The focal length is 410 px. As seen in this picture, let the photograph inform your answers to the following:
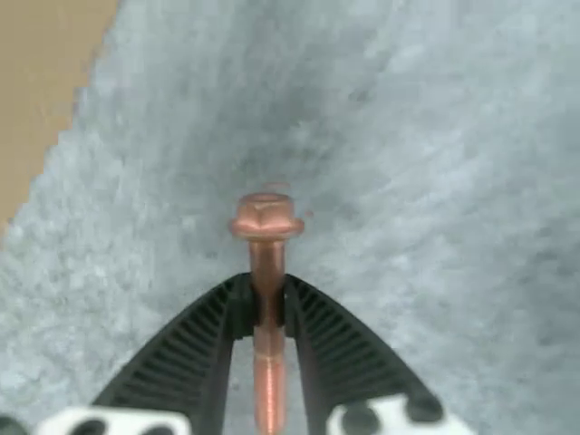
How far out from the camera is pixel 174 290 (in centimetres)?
17.4

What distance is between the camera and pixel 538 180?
0.183m

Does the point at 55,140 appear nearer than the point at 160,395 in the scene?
No

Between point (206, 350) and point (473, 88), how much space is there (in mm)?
157

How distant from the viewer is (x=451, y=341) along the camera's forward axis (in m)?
0.182

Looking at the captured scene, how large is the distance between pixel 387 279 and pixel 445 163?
0.187 feet

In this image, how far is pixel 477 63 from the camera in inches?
7.05

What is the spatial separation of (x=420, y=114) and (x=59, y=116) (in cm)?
14.9

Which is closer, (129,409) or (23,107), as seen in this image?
(129,409)

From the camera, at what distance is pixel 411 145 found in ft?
0.586

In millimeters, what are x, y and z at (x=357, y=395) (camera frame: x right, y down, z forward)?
(13, 34, 78)

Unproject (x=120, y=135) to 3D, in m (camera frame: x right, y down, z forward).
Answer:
(-0.070, -0.034, 0.171)

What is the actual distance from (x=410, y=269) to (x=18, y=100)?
0.531 feet

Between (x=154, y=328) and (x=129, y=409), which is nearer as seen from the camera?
(x=129, y=409)

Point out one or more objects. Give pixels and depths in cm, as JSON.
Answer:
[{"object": "copper bolt", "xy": [265, 222], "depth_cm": 11.1}]

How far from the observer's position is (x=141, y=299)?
17.3 cm

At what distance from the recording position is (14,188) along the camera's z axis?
158mm

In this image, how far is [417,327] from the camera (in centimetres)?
18.1
